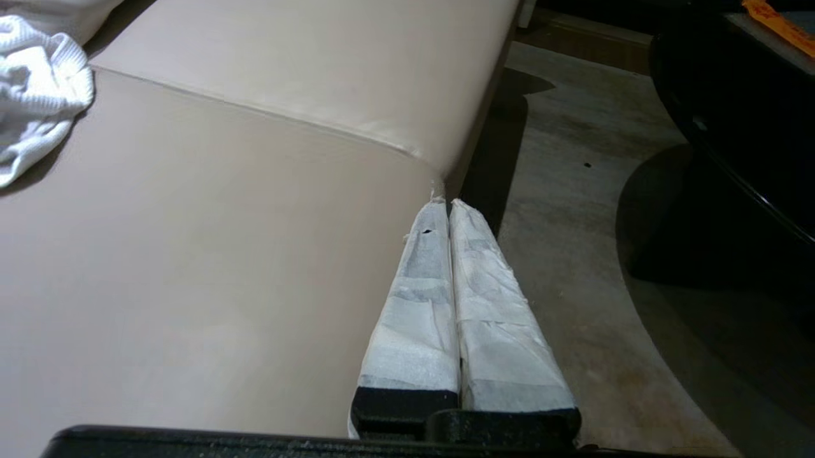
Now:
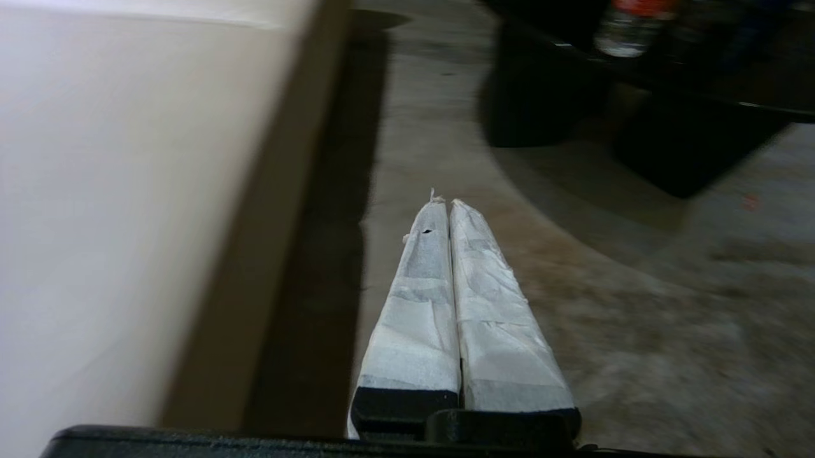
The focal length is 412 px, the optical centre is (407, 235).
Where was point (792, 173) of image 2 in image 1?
out of view
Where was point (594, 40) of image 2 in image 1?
out of view
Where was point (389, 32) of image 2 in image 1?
[530, 99]
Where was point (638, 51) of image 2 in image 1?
out of view
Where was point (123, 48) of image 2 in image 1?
[236, 176]
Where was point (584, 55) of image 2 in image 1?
out of view
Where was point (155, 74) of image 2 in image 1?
[263, 232]
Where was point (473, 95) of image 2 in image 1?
[615, 200]
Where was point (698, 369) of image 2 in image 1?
out of view
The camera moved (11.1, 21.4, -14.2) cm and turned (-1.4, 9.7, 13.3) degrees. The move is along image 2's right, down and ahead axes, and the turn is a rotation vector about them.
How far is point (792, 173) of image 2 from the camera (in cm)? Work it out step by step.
In image 1: out of view, so can't triangulate
Estimated depth ≈ 115.5 cm
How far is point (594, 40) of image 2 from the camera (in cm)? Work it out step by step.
In image 1: out of view, so can't triangulate
Estimated depth ≈ 63.1 cm
